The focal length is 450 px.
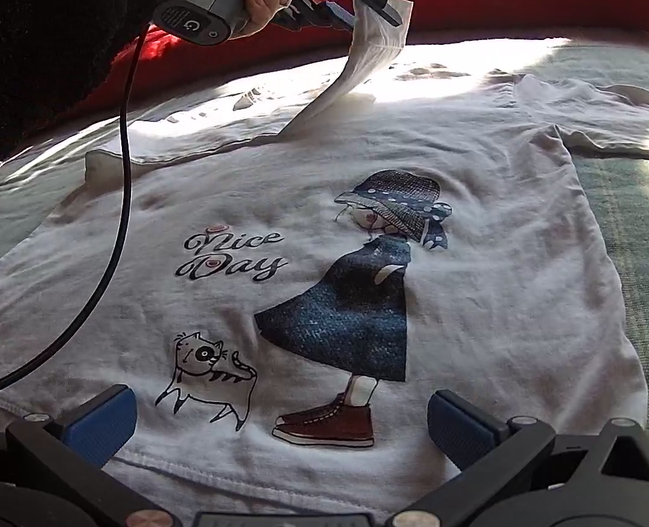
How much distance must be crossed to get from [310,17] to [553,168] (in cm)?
21.9

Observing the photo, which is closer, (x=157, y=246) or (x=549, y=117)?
(x=157, y=246)

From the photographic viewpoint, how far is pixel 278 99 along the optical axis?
50.2cm

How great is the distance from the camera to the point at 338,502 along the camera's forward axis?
134 mm

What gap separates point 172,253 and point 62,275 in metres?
0.10

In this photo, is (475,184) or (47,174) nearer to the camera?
(475,184)

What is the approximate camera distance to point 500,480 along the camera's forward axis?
0.216 ft

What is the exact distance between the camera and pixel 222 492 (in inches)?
5.68

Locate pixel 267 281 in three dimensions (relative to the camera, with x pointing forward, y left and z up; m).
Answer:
(0.225, 0.029, -0.009)

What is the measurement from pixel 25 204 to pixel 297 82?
1.293ft

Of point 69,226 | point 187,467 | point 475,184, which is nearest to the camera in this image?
point 187,467

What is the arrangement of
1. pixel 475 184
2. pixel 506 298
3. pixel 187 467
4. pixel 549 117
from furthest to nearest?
pixel 549 117 > pixel 475 184 > pixel 506 298 > pixel 187 467

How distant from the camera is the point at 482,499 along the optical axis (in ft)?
0.20

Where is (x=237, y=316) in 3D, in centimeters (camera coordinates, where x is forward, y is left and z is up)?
(21.2, 4.1, -2.5)

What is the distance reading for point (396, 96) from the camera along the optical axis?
0.41 m

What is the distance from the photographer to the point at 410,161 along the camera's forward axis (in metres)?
0.29

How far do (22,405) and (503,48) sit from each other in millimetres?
658

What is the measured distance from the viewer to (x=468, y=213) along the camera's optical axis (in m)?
0.24

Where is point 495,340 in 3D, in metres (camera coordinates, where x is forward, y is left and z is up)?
(0.171, -0.069, -0.030)

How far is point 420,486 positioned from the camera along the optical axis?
0.437 ft

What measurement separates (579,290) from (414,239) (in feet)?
0.29

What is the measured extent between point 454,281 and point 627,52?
545 millimetres

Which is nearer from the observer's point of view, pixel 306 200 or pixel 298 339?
pixel 298 339
